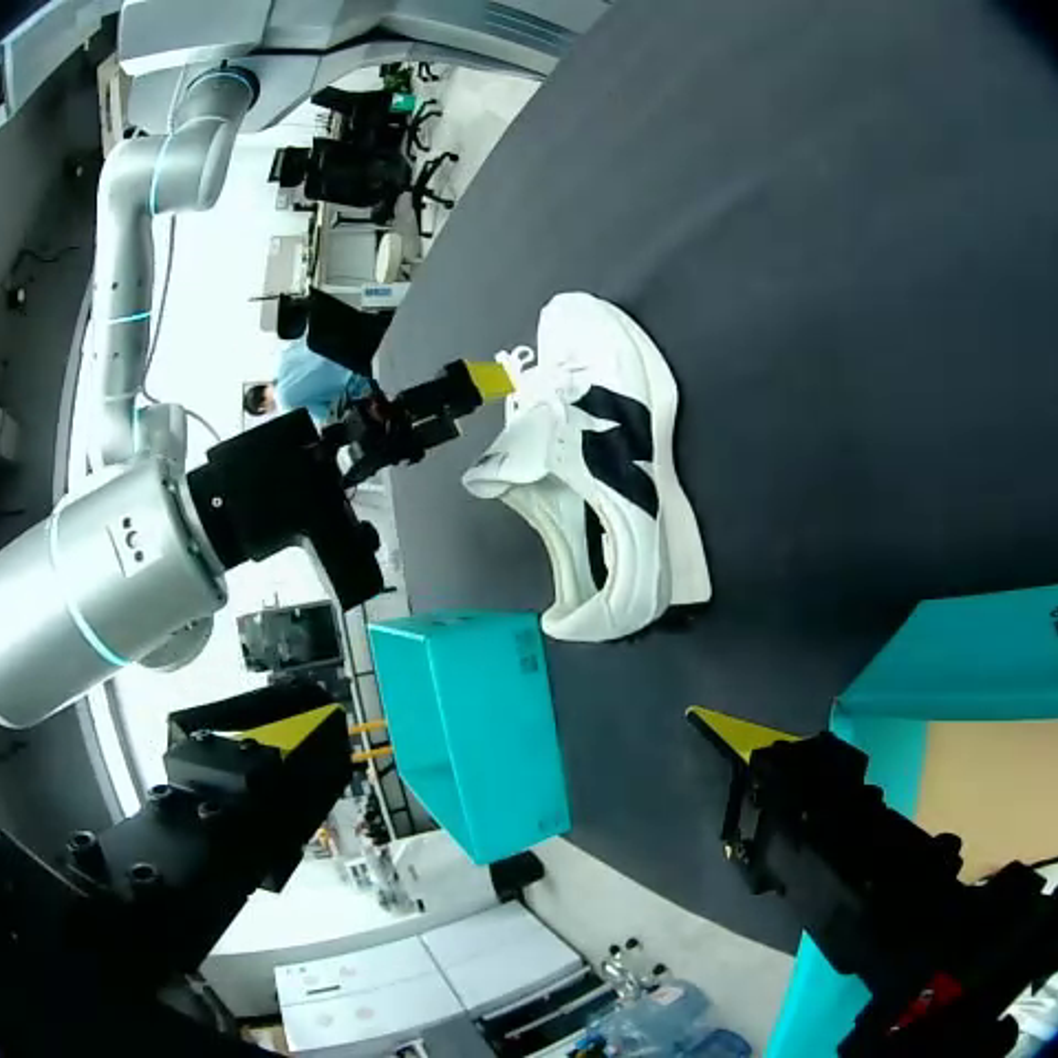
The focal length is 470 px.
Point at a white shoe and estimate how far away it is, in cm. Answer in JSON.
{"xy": [591, 408], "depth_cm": 32.3}
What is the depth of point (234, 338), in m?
2.807
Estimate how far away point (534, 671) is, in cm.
52.9
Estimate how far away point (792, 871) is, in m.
0.046
